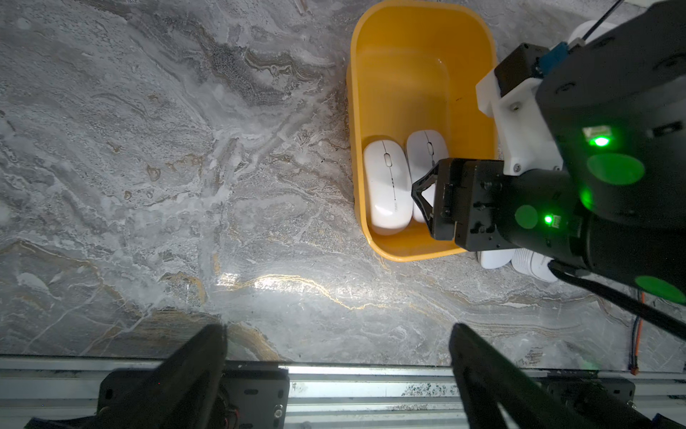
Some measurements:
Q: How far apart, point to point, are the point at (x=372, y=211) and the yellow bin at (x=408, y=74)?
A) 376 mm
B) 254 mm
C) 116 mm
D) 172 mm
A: D)
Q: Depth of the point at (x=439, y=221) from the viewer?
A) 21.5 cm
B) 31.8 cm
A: A)
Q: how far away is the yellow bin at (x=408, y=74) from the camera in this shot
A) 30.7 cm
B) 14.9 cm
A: A)
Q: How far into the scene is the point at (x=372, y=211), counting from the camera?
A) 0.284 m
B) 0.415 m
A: A)
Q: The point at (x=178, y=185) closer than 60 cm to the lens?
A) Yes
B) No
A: A)
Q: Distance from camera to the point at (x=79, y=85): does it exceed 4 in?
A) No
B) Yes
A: B)
